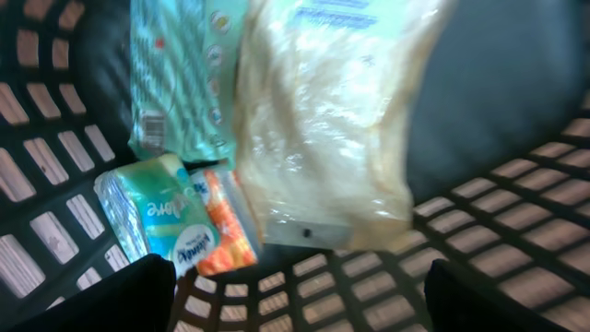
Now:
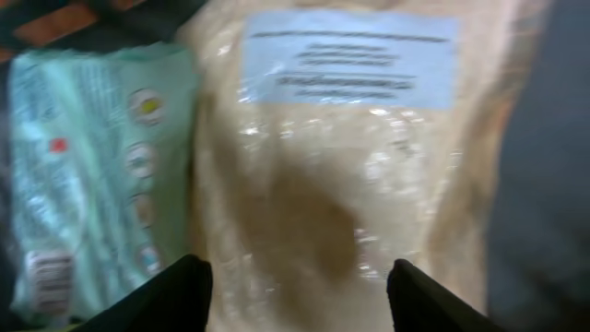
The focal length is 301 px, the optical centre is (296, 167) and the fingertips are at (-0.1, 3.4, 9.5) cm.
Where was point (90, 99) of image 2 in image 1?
[186, 14]
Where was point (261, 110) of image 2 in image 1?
[286, 30]
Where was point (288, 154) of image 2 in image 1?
[299, 59]
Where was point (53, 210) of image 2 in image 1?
[155, 84]
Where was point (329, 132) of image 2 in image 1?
[324, 47]
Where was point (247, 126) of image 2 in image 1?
[277, 40]
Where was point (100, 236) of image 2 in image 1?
[184, 103]
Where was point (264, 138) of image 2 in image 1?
[286, 48]
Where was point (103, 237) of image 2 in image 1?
[186, 104]
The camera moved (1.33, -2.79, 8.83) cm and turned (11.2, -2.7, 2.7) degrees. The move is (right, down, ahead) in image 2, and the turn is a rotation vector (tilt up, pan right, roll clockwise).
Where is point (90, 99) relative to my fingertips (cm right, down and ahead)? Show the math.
In image 1: (186, 14)
Lens distortion: small
Without the rotation = (186, 14) rotated by (-11.2, 2.7, -2.7) degrees = (204, 88)
Disparity in x = 204 - 90 = 114 px
Pixels from centre = 204 - 296 = -92 px
Depth = (focal length * move right - pixels from centre * move ahead) / disparity = (301 * 1.33 - (-92) * 8.83) / 114 = (400.33 - (-812.36)) / 114 = 1212.69 / 114 = 10.6 cm
Right of the camera = (x - centre x) * depth / focal length = (90 - 296) * 10.6 / 301 = -7.3 cm
Down from the camera = (y - centre y) * depth / focal length = (99 - 167) * 10.6 / 301 = -2.4 cm
Offset = (right, down, depth) - fingertips = (-7.3, -2.4, 10.6) - (-0.1, 3.4, 9.5) = (-7.2, -5.8, 1.1) cm
Is that point where the fingertips would close? no
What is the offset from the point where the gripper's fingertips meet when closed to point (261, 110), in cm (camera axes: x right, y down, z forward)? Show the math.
In image 1: (286, 30)
Lens distortion: small
Without the rotation = (286, 30) rotated by (-11.2, 2.7, -2.7) degrees = (296, 96)
Disparity in x = 296 - 261 = 35 px
Pixels from centre = 296 - 296 = 0 px
Depth = (focal length * move right - pixels from centre * move ahead) / disparity = (301 * 1.33 - 0 * 8.83) / 35 = (400.33 - 0) / 35 = 400.33 / 35 = 11.4 cm
Right of the camera = (x - centre x) * depth / focal length = (261 - 296) * 11.4 / 301 = -1.3 cm
Down from the camera = (y - centre y) * depth / focal length = (110 - 167) * 11.4 / 301 = -2.2 cm
Offset = (right, down, depth) - fingertips = (-1.3, -2.2, 11.4) - (-0.1, 3.4, 9.5) = (-1.2, -5.6, 1.9) cm
Is that point where the fingertips would close? no
